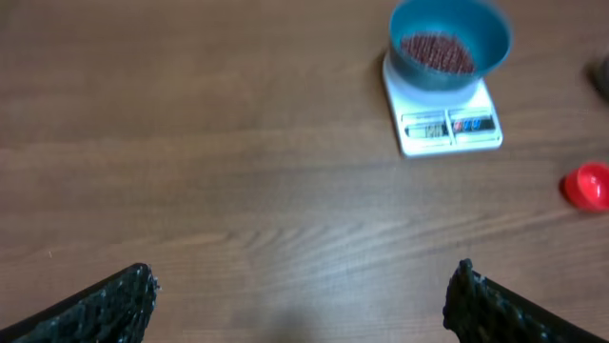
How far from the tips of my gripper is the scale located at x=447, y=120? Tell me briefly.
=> About 44.5 centimeters.
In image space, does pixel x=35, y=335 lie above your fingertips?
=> No.
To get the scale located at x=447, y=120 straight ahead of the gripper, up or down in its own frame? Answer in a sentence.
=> You'd move down.
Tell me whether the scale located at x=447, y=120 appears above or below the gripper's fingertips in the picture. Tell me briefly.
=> In the picture, the scale located at x=447, y=120 is above the gripper's fingertips.
